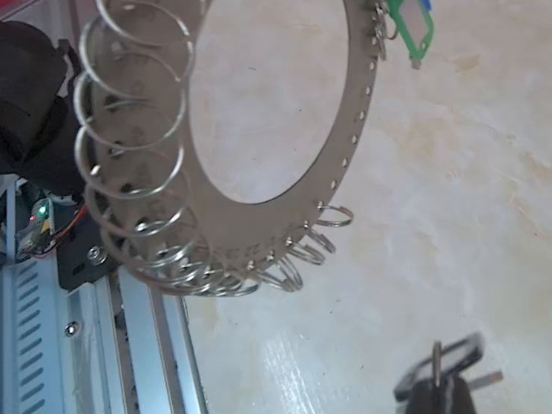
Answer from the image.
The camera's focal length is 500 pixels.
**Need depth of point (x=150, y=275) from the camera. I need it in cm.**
16 cm

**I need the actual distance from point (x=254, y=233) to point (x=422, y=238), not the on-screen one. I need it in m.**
0.20 m

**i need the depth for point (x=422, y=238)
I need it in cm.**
34 cm

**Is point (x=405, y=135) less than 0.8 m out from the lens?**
yes

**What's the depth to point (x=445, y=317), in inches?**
12 in

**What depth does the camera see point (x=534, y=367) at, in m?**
0.28 m

